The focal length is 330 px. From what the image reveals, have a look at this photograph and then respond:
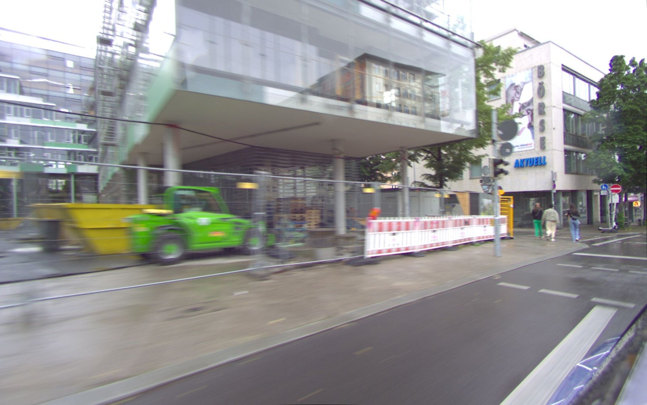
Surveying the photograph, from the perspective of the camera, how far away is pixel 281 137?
14.7 m

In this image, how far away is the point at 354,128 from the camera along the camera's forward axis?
530 inches

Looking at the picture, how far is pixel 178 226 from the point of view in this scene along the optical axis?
833 centimetres

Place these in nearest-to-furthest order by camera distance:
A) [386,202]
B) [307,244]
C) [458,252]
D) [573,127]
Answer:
1. [307,244]
2. [458,252]
3. [386,202]
4. [573,127]

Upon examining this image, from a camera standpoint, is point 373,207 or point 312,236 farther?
point 373,207

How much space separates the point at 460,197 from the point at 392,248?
6253mm

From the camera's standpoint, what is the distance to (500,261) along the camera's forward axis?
8.67 metres

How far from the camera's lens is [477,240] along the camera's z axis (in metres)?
13.4

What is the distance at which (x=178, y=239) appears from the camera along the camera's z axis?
8.31m

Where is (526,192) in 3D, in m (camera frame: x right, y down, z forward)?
(17.25, -0.50, 27.83)

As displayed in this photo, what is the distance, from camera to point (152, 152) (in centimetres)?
1798

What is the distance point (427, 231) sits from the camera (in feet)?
33.5

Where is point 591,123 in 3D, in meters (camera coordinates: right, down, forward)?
(23.91, -6.36, 29.41)

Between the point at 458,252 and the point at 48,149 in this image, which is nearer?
the point at 458,252

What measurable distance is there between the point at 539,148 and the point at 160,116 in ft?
85.8

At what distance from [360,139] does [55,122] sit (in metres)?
62.6

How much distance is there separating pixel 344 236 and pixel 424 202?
54.6 feet

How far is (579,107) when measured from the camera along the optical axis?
89.5 ft

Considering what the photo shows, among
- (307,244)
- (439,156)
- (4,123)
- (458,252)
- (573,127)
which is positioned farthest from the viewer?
(4,123)

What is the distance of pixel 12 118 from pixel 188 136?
2339 inches

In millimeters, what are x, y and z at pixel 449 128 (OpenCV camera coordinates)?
(5653, -2925, 14538)

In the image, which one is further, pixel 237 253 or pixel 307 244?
pixel 237 253

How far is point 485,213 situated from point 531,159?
51.1ft
